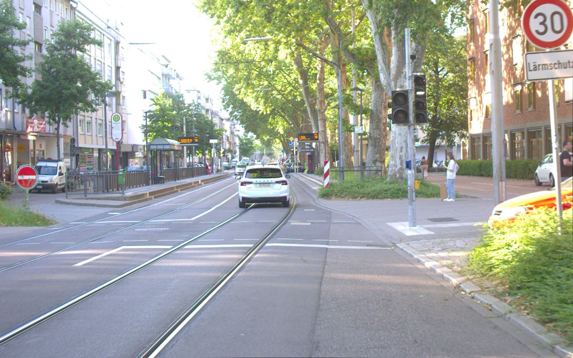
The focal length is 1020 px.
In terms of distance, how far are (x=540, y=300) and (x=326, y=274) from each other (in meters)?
3.66

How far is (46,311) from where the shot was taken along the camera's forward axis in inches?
419

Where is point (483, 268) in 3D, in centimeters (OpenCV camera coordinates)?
(246, 115, 1265)

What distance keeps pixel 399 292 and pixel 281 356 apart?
4.23 m

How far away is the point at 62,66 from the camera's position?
61.7 metres

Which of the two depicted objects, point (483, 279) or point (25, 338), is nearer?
point (25, 338)

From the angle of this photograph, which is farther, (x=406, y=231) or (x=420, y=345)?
(x=406, y=231)

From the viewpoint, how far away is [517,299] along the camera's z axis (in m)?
11.2

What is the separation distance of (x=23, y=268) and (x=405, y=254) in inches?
251

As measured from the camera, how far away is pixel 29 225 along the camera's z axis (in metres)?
26.2

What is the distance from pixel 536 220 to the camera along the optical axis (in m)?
12.6

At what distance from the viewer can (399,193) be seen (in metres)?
36.3

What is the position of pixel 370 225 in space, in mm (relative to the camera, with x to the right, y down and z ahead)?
(2077, 1196, 24688)

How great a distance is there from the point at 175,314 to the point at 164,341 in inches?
56.5

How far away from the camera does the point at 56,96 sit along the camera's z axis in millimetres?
60903

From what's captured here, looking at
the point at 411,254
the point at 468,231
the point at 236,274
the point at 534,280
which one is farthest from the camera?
the point at 468,231

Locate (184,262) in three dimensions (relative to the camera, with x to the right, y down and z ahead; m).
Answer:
(-1.56, 1.34, 15.97)

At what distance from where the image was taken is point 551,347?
871 cm

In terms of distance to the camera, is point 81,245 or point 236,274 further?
point 81,245

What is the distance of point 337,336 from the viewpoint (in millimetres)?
9079

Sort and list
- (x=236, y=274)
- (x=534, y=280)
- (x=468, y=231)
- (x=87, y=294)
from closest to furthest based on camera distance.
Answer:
(x=534, y=280), (x=87, y=294), (x=236, y=274), (x=468, y=231)

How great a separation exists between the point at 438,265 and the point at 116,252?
5624mm

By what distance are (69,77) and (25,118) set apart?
8.84 metres
